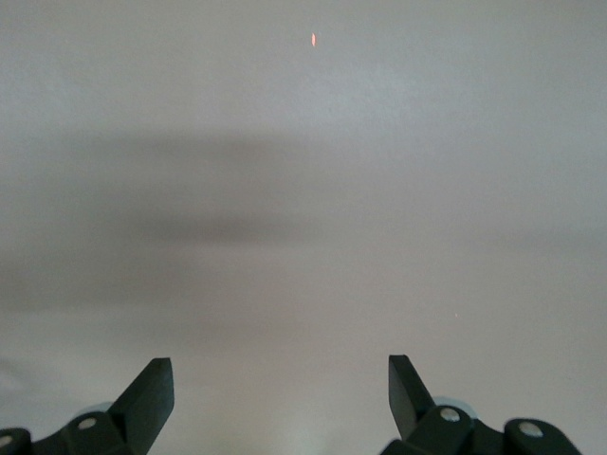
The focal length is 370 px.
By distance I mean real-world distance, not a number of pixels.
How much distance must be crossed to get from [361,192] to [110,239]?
0.338 m

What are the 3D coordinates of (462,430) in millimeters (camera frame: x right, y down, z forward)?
(42, 54, 97)

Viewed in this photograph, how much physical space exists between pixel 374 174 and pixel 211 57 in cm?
24.2

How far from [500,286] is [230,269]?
38.0cm

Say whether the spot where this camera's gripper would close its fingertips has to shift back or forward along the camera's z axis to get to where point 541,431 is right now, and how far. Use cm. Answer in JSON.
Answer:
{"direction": "back", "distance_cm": 7.1}

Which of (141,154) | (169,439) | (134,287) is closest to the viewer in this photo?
(141,154)

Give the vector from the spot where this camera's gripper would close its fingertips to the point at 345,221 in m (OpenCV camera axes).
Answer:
(0.063, -0.070, 0.323)

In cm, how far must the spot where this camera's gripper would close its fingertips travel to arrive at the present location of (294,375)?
42.0

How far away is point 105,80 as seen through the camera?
43.2cm

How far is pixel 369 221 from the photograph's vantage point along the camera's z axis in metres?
0.488

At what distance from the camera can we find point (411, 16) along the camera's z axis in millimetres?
421

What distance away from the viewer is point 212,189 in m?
0.471

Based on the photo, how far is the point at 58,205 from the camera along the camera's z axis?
471mm

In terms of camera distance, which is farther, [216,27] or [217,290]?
[217,290]

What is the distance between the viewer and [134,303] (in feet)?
1.681

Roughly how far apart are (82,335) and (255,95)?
0.417 meters

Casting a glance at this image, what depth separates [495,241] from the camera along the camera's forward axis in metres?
0.500

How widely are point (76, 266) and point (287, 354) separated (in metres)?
0.319

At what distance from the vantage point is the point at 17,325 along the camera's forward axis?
51.6cm

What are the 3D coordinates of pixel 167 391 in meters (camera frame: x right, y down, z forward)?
(-0.055, 0.064, 0.144)

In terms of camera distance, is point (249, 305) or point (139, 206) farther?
point (249, 305)

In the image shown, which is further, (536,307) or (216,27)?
(536,307)

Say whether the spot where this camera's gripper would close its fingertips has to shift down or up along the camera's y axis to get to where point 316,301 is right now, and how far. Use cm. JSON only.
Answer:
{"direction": "down", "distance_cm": 4.3}

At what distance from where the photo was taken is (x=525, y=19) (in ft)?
1.392

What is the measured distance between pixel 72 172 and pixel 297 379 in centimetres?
42.2

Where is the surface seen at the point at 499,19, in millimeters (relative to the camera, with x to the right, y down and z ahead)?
(226, -245, 424)

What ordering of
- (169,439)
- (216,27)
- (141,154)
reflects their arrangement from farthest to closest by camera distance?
(169,439) → (141,154) → (216,27)
